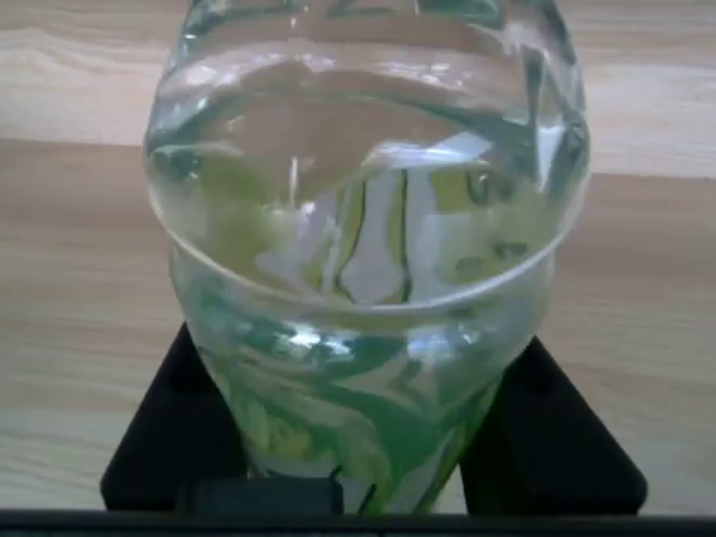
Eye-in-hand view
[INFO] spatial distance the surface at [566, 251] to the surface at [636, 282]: 1.7 inches.
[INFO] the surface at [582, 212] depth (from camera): 14.1 inches.
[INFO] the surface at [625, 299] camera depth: 11.5 inches.
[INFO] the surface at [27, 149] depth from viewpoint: 16.4 inches.
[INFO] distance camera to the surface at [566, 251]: 12.8 inches.
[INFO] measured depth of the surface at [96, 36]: 14.5 inches.
